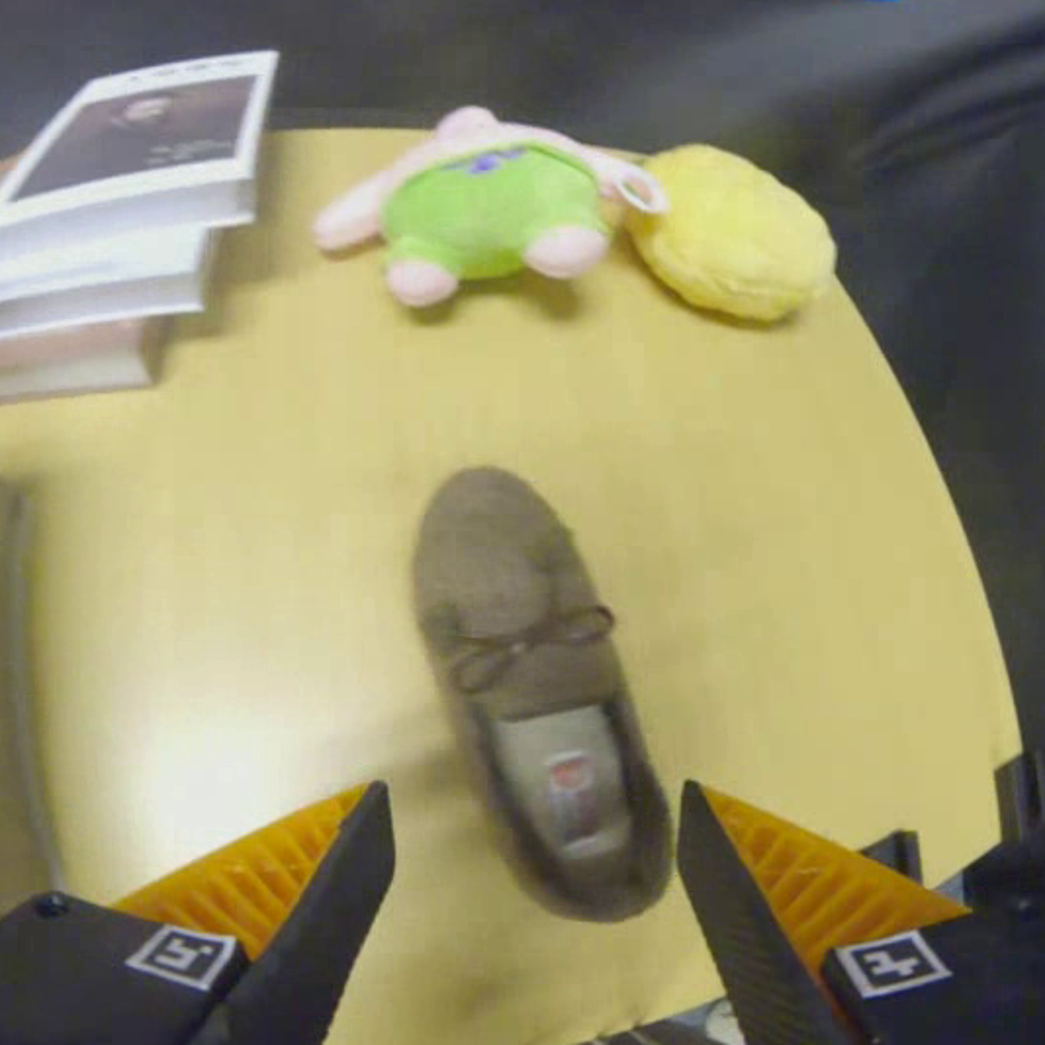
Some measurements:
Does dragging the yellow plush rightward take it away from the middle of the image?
Yes

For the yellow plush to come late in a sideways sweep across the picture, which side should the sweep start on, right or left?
Left

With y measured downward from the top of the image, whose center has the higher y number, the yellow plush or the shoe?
The shoe

